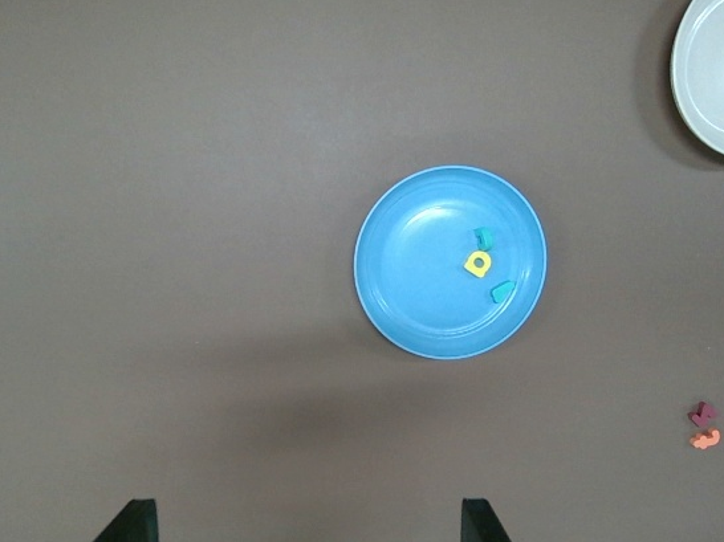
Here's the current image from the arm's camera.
Prompt: lateral offset of the blue plate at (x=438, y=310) from the end effector's fingertips. [mm] No need to be exact.
Response: 110 millimeters to the right

Prompt: Robot, how far up or down in your own frame do you need to shift to line up with the blue plate (mm)? No need to be exact.
Response: 34 millimeters up

